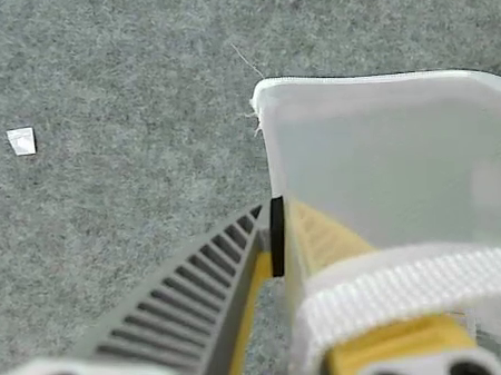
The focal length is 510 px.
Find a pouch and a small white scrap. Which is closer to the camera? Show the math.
Pouch: pixel (405, 161), depth ≈ 20.6 cm
Small white scrap: pixel (21, 140), depth ≈ 26.7 cm
Comparison: 20.6 < 26.7
Closer: pouch
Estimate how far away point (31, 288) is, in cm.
27.2
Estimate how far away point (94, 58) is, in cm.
26.5
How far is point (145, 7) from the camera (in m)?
0.265
